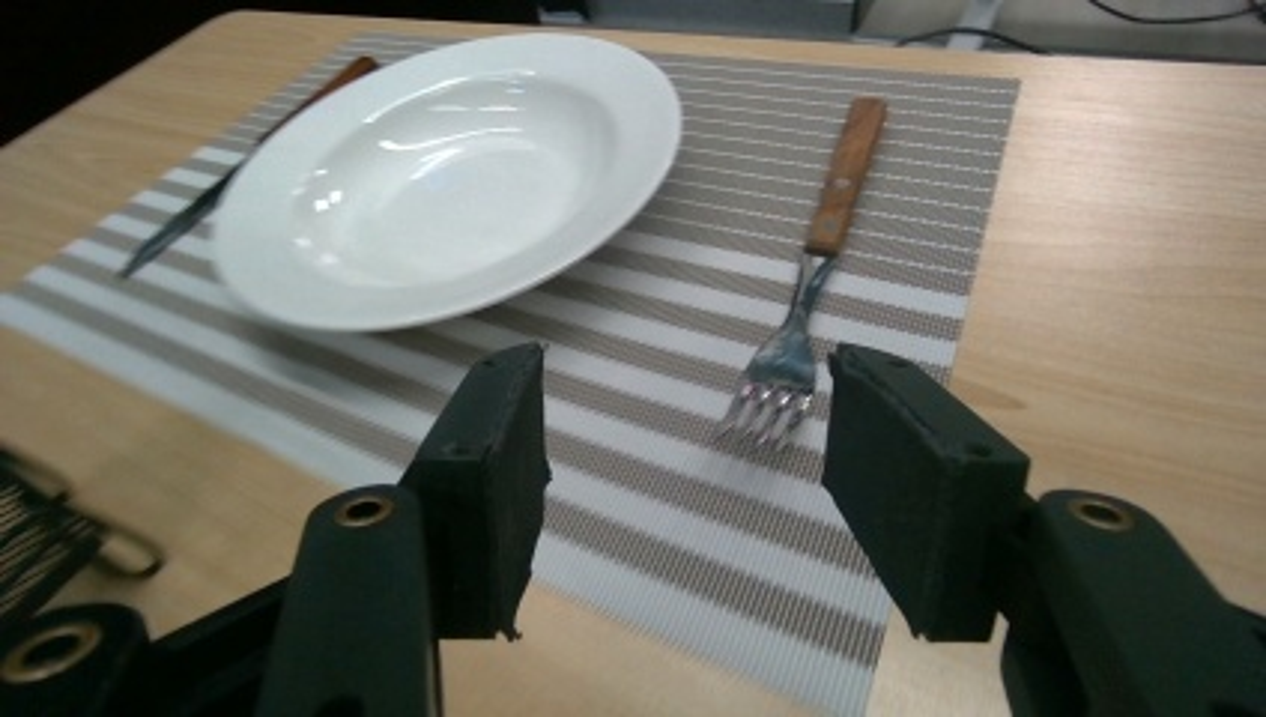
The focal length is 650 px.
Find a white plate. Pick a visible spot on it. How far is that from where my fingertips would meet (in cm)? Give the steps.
Where the fingertips would meet: at (682, 408), depth ≈ 11.2 cm
White plate: at (449, 180), depth ≈ 32.5 cm
Ahead = object depth - fingertip depth = 32.5 - 11.2 = 21.3 cm
Right of the fingertips ≈ -10.0 cm
Down from the fingertips ≈ -9.8 cm
Total distance = √(ahead² + right² + down²) = √(21.3² + (-10.0)² + (-9.8)²) = 25.5 cm
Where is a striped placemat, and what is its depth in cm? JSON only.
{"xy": [924, 135], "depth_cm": 29.2}
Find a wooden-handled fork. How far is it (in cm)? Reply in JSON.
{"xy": [819, 246], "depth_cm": 25.3}
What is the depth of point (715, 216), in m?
0.283
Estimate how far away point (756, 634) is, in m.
0.175
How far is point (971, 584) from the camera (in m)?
0.070
